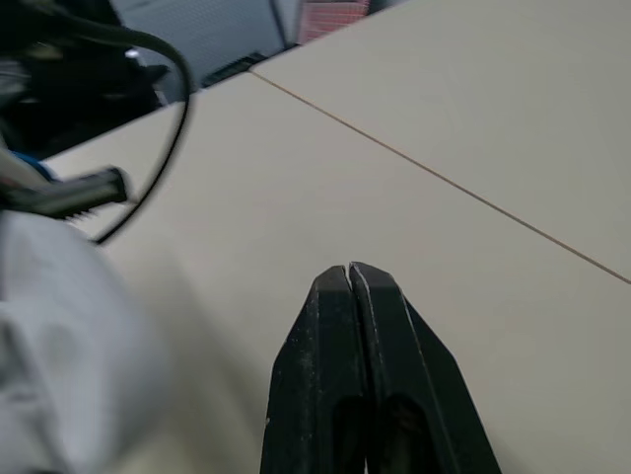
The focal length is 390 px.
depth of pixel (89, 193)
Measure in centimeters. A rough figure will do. 15
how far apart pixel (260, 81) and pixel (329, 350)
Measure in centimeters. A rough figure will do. 54
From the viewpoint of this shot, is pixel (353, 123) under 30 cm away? no
